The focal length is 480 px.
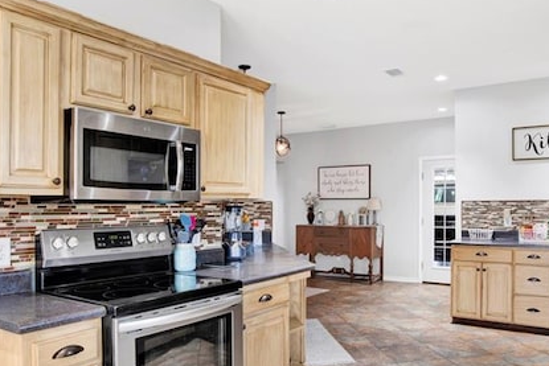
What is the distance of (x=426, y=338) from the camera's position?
4426 millimetres

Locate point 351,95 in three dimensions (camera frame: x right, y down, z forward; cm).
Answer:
(97, -109, 602)

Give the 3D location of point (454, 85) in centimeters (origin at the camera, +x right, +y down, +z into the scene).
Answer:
(207, -112, 546)

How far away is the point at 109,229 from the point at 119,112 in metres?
0.64

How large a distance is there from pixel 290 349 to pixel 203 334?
3.88 feet

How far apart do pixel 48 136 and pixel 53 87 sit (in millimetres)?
215

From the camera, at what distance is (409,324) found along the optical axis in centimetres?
495

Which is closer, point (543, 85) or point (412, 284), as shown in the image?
point (543, 85)

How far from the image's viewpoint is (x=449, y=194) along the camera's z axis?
24.0 feet

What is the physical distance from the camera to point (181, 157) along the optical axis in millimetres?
2628

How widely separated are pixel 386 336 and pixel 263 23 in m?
3.04

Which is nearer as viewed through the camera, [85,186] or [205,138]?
[85,186]

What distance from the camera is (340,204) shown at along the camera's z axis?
8.28 m

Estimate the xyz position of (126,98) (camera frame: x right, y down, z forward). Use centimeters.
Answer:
(-73, -42, 241)

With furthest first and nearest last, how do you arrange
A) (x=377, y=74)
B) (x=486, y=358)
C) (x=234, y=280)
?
(x=377, y=74) > (x=486, y=358) > (x=234, y=280)

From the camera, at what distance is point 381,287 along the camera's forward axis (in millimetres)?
7123

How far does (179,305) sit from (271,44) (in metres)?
2.71

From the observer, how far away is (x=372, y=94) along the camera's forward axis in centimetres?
595

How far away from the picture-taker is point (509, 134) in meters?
5.26

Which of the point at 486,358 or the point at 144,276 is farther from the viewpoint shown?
the point at 486,358

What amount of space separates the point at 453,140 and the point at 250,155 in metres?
5.02

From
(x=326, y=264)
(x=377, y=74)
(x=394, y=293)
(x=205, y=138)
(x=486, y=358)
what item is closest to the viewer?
(x=205, y=138)

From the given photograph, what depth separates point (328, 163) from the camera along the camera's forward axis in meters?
8.49
